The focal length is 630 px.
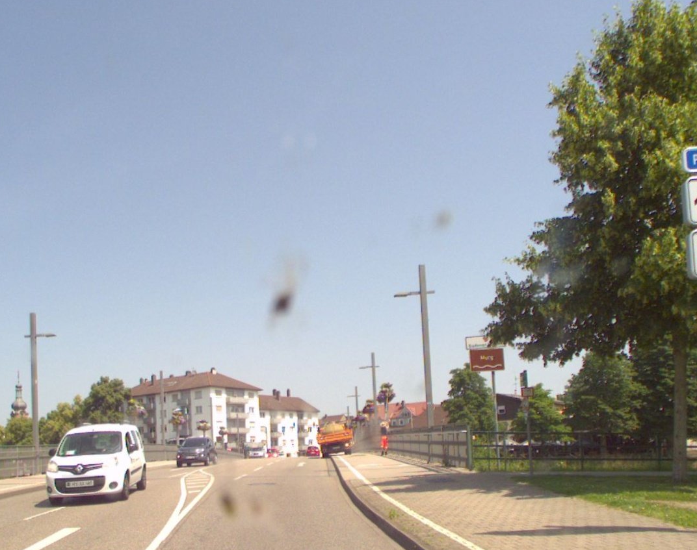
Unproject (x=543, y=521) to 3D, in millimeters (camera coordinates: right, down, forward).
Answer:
(2462, 3116, 8102)

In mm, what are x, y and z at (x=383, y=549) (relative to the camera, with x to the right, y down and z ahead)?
(431, 3230, 7271)

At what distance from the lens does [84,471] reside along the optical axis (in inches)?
501

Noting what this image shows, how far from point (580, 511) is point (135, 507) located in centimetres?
774

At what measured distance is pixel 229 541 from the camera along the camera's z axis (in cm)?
763

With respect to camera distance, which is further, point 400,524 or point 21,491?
point 21,491

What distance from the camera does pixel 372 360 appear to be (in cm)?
4519

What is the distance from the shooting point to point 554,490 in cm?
1108

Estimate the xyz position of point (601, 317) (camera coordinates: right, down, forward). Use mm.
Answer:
(4765, 931, 13356)

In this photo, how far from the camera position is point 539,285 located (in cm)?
1473

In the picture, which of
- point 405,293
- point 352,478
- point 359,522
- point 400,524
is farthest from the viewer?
point 405,293

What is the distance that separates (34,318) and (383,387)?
766 inches

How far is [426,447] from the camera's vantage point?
22982mm

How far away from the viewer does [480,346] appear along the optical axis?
58.5 ft

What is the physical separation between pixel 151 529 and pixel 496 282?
9176 millimetres

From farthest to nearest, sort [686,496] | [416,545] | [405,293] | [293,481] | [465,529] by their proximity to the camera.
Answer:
[405,293], [293,481], [686,496], [465,529], [416,545]

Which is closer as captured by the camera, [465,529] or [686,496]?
[465,529]

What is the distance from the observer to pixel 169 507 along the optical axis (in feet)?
36.5

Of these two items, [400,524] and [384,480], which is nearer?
[400,524]

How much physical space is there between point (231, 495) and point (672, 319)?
9425mm

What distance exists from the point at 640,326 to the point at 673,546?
7.16 metres

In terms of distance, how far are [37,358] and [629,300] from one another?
22678 millimetres

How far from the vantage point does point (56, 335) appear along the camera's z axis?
25.8 meters
